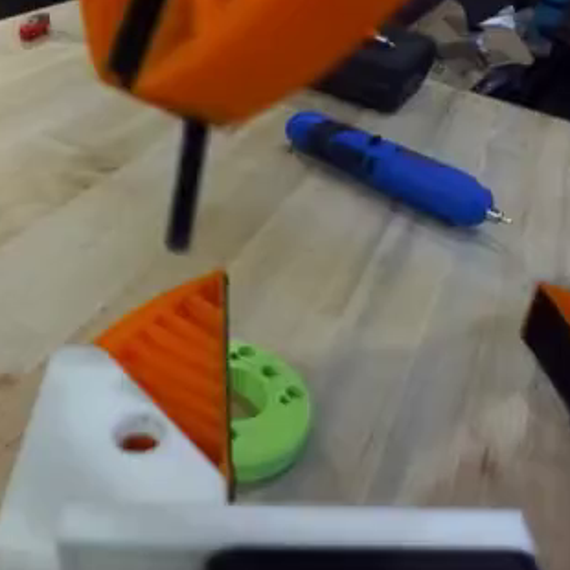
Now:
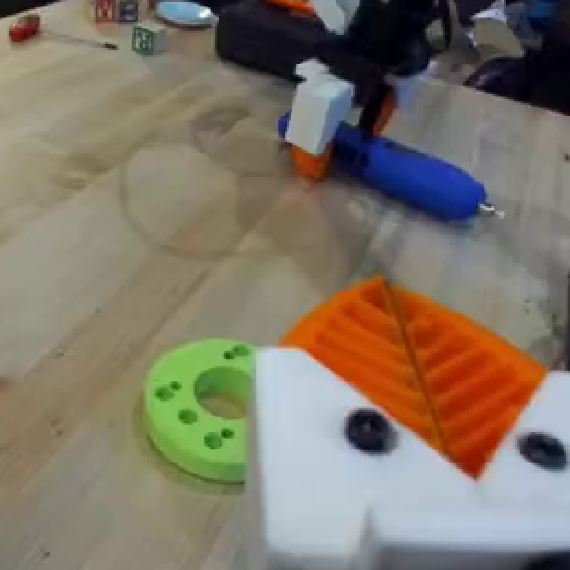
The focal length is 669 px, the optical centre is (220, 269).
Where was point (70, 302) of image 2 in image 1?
[77, 300]
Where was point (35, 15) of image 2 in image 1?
[45, 14]
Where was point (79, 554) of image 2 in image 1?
hidden
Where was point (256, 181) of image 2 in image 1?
[264, 182]
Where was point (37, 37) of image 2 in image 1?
[47, 36]
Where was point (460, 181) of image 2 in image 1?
[468, 186]
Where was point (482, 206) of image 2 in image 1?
[489, 212]
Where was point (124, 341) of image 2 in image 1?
hidden
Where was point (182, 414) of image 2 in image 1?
hidden
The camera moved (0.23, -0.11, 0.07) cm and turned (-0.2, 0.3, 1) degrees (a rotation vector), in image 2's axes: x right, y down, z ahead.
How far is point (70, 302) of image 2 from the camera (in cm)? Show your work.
In image 1: (77, 300)
Lens distortion: small
Corrected for the turn = (77, 300) rotated by (0.2, -0.3, -1) degrees = (74, 300)
Disparity in x = 74 − 70 = 4 px, too small to triangulate
Estimated depth ≈ 43.6 cm
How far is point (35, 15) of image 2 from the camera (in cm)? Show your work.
In image 1: (45, 14)
Lens distortion: small
Corrected for the turn = (45, 14) rotated by (0.2, -0.3, -1) degrees = (37, 14)
Disparity in x = 37 − 35 = 2 px, too small to triangulate
Estimated depth ≈ 84.2 cm
